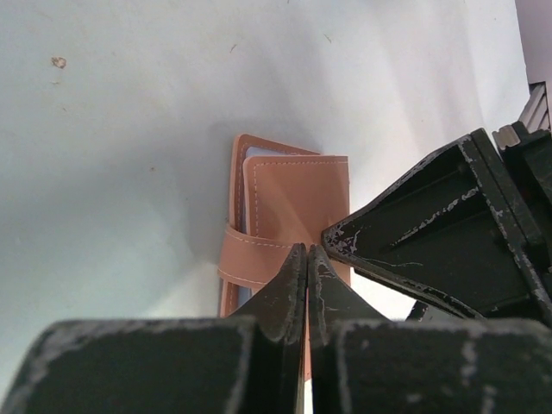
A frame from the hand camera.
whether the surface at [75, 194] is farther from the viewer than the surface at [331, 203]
nope
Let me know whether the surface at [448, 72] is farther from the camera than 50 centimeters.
nope
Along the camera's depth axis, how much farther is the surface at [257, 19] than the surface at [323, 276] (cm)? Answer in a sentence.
The range offset of the surface at [257, 19] beyond the surface at [323, 276] is 8.0 centimeters.
